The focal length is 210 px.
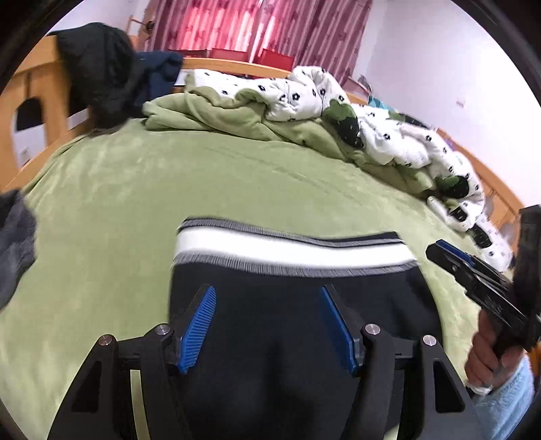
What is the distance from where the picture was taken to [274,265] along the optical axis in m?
0.205

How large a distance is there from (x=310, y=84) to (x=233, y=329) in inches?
28.97

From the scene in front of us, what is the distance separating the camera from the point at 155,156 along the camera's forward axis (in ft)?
1.408

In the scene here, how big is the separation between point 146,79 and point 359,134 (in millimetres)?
845

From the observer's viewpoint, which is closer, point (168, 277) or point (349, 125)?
point (168, 277)

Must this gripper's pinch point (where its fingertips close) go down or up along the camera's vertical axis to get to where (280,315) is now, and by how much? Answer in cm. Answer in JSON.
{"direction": "down", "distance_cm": 3.5}

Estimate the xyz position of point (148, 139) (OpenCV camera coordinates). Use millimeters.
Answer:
(-351, -284, 494)

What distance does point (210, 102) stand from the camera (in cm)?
54.9

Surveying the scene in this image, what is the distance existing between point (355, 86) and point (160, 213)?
2.349 meters

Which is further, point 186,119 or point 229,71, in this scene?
point 229,71

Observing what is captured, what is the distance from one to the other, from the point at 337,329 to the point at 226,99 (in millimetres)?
681

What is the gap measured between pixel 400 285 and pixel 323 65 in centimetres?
251.6

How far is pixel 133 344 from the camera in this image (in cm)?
6.4

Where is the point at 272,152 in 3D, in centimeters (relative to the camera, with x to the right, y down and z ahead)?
(1.5, -23.6, 56.3)

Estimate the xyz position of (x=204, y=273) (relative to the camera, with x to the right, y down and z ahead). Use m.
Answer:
(-0.056, 0.034, 0.178)

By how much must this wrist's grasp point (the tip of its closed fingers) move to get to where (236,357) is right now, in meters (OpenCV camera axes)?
(-0.024, 0.060, 0.011)

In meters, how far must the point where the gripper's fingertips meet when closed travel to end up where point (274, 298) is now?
0.056

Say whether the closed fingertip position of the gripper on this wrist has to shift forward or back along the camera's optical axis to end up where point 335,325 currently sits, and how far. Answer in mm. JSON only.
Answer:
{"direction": "back", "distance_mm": 46}

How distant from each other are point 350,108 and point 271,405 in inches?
31.81

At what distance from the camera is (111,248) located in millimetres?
229

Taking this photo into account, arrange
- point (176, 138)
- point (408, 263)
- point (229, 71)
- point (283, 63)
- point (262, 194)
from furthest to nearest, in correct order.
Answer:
point (283, 63) → point (229, 71) → point (176, 138) → point (262, 194) → point (408, 263)

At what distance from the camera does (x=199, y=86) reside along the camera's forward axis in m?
0.545

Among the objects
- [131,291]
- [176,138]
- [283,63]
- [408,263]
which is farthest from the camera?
[283,63]

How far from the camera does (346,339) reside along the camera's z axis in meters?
0.071

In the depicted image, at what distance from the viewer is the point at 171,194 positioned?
1.110 ft

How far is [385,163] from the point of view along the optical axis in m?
0.641

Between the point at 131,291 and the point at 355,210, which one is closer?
the point at 131,291
